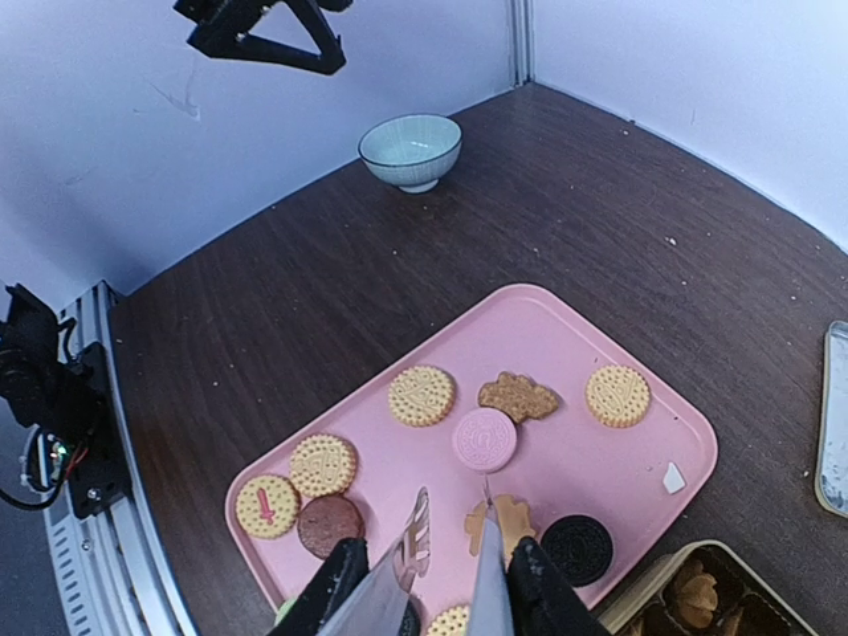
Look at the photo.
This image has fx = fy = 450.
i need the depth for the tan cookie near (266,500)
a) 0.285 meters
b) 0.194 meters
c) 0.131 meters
a
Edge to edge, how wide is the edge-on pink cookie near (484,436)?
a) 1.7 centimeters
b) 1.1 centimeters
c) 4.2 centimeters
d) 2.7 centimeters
c
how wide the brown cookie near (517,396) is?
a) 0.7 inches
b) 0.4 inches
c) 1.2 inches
c
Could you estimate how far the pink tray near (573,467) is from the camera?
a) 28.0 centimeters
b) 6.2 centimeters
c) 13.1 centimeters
a
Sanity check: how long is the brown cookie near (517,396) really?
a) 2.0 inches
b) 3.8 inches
a
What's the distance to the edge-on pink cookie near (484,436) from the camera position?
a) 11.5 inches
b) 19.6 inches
a
